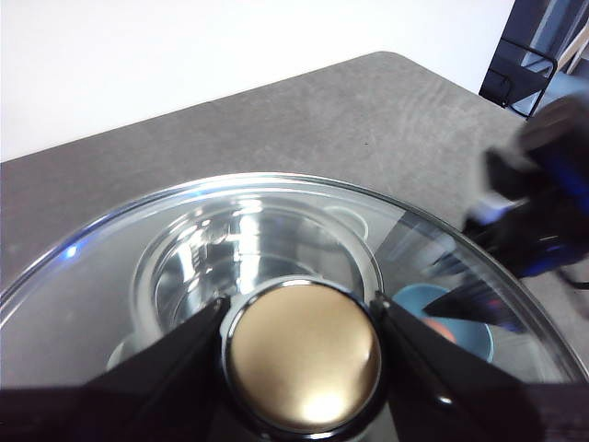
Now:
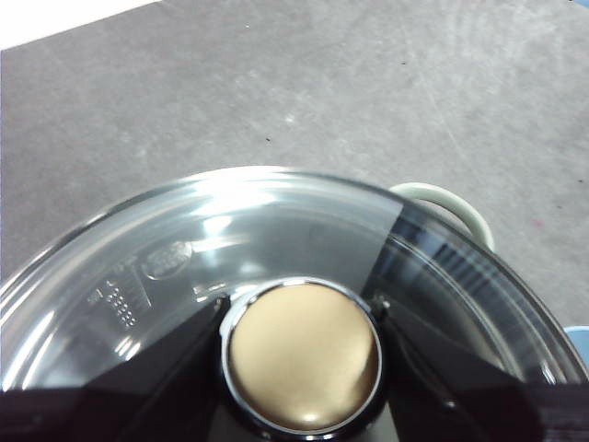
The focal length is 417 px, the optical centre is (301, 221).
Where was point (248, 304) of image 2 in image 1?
moved
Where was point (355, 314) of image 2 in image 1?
moved
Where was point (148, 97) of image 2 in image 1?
[203, 159]
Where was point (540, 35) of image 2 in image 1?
[466, 127]
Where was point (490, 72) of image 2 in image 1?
[423, 151]
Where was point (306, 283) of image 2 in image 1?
moved
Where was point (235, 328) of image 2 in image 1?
moved
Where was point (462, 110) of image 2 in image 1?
[400, 174]
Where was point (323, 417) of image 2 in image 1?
moved
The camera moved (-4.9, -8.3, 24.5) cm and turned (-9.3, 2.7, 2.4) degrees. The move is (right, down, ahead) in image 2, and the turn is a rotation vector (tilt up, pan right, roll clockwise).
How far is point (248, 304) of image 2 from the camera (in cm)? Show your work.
Same point in image 1: it moved, so can't triangulate
Estimated depth: about 10.9 cm
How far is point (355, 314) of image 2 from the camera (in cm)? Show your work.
Same point in image 1: it moved, so can't triangulate
Estimated depth: about 10.6 cm
